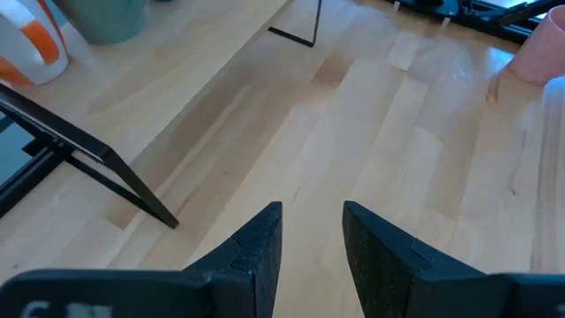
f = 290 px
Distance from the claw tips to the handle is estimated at 272 mm.
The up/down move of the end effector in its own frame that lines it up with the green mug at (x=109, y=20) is 92 mm up.
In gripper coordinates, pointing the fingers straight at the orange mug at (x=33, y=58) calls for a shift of 235 mm left and 56 mm up.
